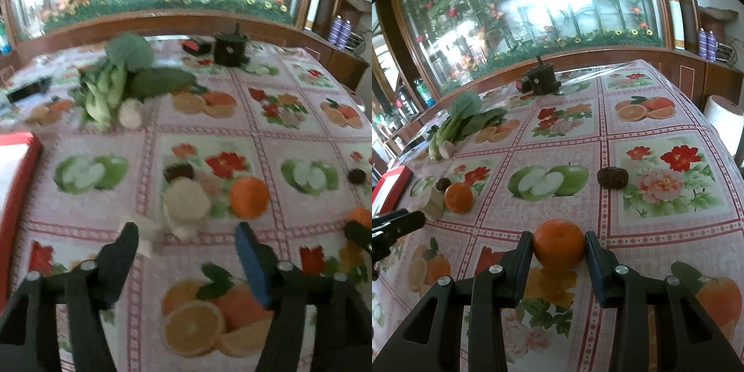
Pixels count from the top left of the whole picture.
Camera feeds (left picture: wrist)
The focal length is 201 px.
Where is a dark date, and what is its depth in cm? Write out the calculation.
Position in the image: (178, 172)
Opposite edges: (163, 175), (193, 170)
Apparent size = sqrt((193 - 163)^2 + (175 - 170)^2) = 30 px
Real size: about 2.7 cm
Depth = focal length * real size / apparent size = 201 * 2.7 / 30 = 18.1 cm
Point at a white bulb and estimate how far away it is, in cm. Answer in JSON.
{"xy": [130, 112], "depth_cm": 20.7}
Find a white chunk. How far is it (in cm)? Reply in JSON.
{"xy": [143, 233], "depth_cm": 14.7}
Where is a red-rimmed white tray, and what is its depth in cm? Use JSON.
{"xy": [16, 197], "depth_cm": 14.3}
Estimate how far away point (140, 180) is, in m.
0.18
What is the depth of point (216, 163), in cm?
19.8
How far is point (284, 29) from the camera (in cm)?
85.7
